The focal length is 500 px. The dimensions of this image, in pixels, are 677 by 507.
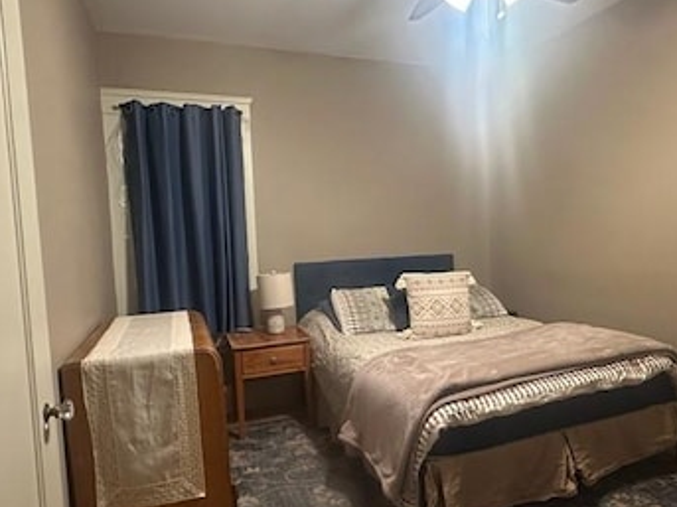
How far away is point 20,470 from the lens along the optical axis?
47.3 inches

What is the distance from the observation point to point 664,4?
108 inches

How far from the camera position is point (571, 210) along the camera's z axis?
3.43 meters

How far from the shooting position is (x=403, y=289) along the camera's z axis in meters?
3.34

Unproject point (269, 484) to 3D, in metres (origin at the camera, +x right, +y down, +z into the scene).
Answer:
(-0.35, 1.20, 2.57)

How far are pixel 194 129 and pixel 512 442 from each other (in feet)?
8.77

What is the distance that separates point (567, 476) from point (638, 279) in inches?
55.1

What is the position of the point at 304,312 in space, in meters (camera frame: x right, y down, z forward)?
(-0.23, 0.45, 3.71)

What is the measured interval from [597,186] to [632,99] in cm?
55

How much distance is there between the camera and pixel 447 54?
3.90 meters

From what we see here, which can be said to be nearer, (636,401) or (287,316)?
(636,401)

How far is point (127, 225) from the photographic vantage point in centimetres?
340

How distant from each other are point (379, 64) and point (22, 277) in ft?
10.6

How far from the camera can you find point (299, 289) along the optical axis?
12.3ft

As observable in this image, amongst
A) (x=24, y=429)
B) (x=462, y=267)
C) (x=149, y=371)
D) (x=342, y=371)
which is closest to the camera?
(x=24, y=429)

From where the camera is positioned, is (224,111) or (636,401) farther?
(224,111)

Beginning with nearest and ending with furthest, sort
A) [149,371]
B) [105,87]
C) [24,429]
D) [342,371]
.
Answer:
1. [24,429]
2. [149,371]
3. [342,371]
4. [105,87]

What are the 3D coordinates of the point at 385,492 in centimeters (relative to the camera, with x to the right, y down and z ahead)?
(20, 98, 200)

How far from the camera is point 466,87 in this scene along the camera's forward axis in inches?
165

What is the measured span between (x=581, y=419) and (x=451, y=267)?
6.71 feet

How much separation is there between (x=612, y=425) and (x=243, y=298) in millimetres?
2376

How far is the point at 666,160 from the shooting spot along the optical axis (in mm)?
2754

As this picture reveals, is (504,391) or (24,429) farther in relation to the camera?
(504,391)
